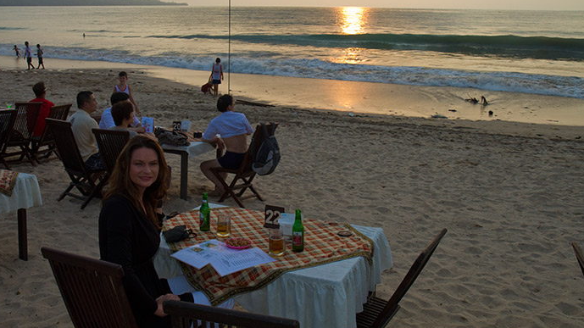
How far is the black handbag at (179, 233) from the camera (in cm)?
296.1
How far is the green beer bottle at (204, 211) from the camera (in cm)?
316.0
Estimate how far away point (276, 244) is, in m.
2.79
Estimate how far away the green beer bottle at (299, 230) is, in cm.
285.0
